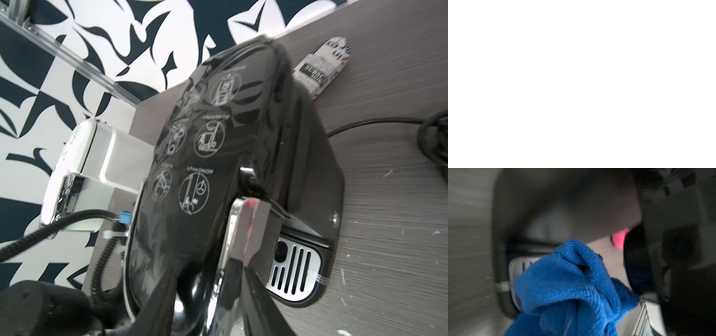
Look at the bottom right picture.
**Question:** Give me the range from the camera to the point at (458, 322).
**Answer:** Around 9.9 centimetres.

**Question:** Depth check: which is nearer the camera, the point at (487, 328) or the point at (573, 328)?
**Answer:** The point at (573, 328).

**Question:** Estimate how far the point at (464, 186) lies from the point at (490, 214) in the physical scene.
**Answer:** Around 3.3 centimetres.

**Question:** What distance separates the point at (454, 184) from the camera?
**Answer:** Around 11.4 centimetres.

**Question:** Which is the more faraway one, the point at (490, 214) or the point at (459, 312)?
**Answer:** The point at (490, 214).

**Question:** Between the point at (487, 328) and the point at (458, 322), how far is it?
**Answer:** Around 2.5 centimetres.

**Question:** I want to know how far the point at (573, 328) is from the point at (459, 312).
**Answer:** Around 11.8 centimetres.

